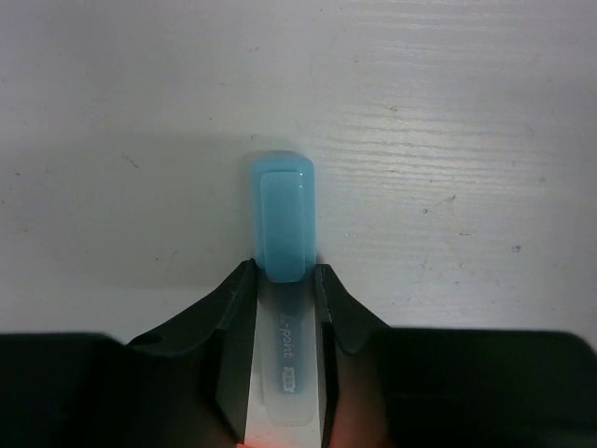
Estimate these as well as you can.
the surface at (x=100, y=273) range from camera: 14.9 cm
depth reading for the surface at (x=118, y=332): 15.8 cm
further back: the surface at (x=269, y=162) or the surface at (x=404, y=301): The surface at (x=404, y=301)
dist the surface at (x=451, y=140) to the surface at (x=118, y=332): 15.9 cm
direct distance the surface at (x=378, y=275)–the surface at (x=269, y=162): 6.6 cm
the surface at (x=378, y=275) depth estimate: 15.4 cm
